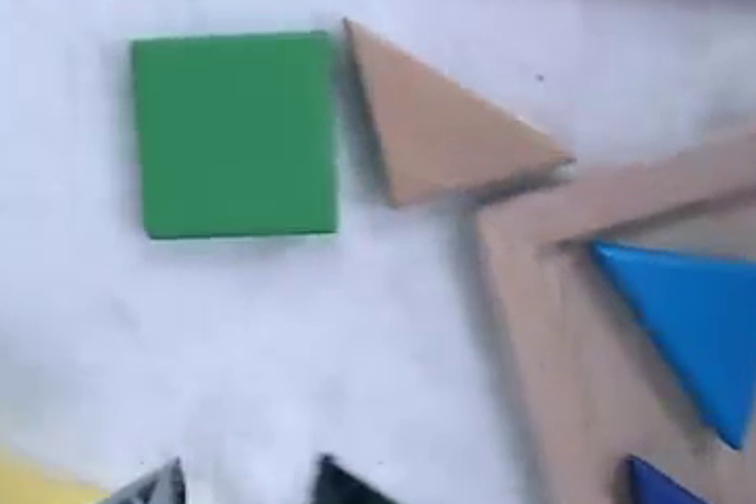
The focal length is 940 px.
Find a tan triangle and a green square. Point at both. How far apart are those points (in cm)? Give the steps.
Tan triangle: pixel (448, 142), depth ≈ 16.7 cm
Green square: pixel (232, 107), depth ≈ 16.9 cm
Gap across the image ≈ 3.9 cm
Depth gap = 16.9 − 16.7 = 0.2 cm
Distance = √(gap across the image² + depth gap²) = √(3.9² + 0.2²) = 3.9 cm
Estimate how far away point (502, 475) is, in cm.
18.8
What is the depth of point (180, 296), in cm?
18.4
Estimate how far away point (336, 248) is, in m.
0.18
